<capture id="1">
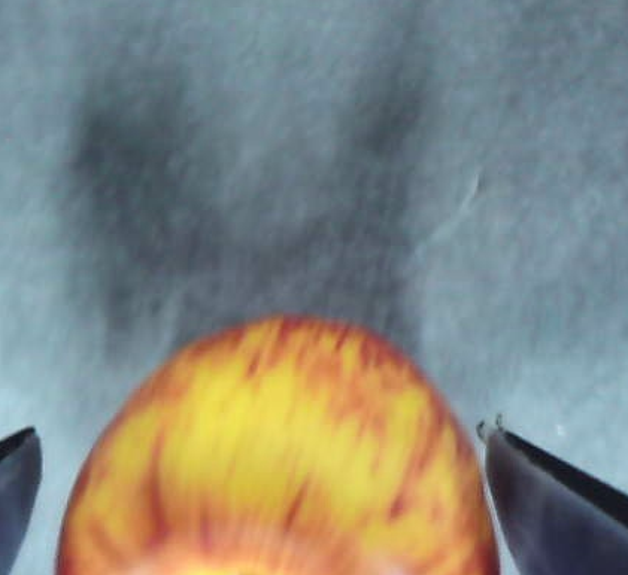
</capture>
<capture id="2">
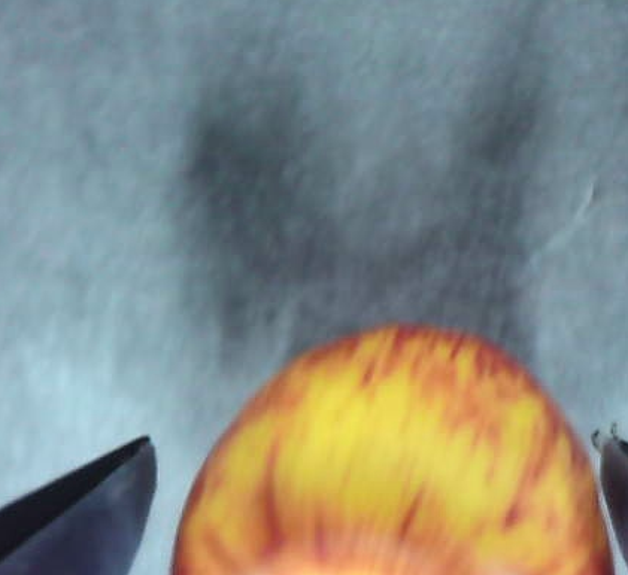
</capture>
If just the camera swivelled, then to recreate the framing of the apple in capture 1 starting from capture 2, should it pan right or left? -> Right
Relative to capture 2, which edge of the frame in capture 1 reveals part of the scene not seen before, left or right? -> Right
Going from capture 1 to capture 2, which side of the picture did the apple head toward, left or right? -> Right
